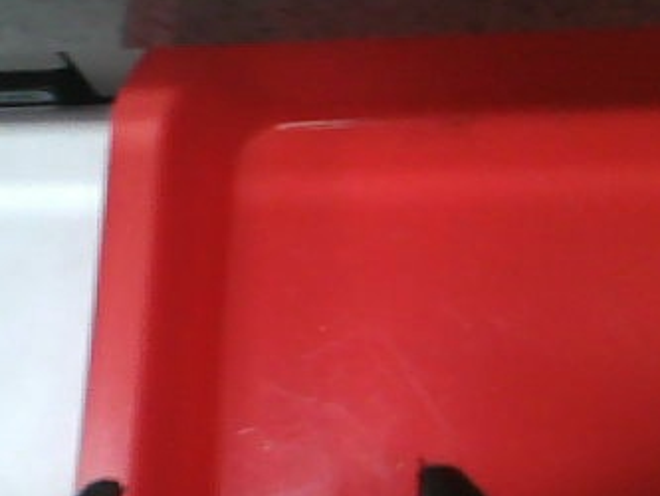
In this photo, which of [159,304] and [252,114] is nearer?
[159,304]

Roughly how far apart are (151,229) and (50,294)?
4.1 centimetres

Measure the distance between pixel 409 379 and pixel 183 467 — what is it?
0.06m

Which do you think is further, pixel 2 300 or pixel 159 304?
pixel 2 300

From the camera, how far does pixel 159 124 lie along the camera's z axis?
221 millimetres

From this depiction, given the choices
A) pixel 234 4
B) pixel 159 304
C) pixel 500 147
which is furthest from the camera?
pixel 500 147

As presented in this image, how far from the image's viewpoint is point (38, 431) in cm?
22.9

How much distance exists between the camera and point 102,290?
20.9 centimetres

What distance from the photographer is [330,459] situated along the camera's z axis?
0.721 ft

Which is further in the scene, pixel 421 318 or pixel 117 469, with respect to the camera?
pixel 421 318

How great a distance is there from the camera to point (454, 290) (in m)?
0.23

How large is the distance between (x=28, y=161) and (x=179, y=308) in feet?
0.21

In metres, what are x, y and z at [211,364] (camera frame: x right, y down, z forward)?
(-0.028, 0.027, 0.228)

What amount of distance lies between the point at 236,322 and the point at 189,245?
0.88 inches

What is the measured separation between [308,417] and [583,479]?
0.06m

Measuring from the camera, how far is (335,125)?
0.24 metres

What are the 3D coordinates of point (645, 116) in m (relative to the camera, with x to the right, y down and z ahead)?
(0.072, -0.030, 0.231)

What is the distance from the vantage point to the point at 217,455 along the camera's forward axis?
0.729 ft

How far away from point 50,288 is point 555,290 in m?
0.12

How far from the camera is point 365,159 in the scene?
0.24m

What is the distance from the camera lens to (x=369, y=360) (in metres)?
0.23

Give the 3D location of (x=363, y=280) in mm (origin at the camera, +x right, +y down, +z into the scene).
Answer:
(8, 8, 231)

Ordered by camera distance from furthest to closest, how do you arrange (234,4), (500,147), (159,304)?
(500,147)
(159,304)
(234,4)
